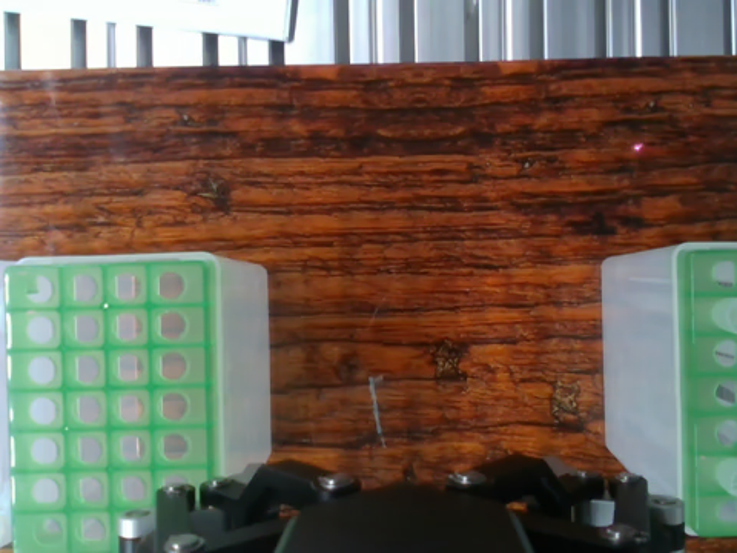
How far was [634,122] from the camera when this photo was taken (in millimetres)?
418

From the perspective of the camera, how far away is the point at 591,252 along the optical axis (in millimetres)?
420

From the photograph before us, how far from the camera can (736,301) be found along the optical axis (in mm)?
278

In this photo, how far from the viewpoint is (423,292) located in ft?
1.396

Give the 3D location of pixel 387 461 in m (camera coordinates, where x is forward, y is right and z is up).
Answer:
(0.428, 0.012, -0.114)

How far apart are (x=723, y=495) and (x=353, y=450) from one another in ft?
0.702

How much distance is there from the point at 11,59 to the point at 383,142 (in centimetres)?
23.0

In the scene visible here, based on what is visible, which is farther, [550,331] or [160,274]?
[550,331]

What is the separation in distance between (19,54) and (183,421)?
0.275m

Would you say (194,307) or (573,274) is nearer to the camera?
(194,307)

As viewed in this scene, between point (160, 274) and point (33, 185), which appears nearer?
point (160, 274)

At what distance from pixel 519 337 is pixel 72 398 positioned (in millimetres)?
249

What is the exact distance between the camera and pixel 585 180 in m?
0.419

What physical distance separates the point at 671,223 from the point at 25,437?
36.2 centimetres

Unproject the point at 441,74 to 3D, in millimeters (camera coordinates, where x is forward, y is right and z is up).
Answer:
(424, 45, 124)

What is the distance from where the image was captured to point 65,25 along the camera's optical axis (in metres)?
0.435

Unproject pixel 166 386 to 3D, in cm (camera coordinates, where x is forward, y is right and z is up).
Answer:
(29.7, -8.4, -4.6)

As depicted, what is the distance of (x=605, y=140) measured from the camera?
419 mm

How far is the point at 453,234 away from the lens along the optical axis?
42.4 cm

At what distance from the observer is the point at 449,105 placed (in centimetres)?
42.4

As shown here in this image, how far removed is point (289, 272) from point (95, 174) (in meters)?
0.131
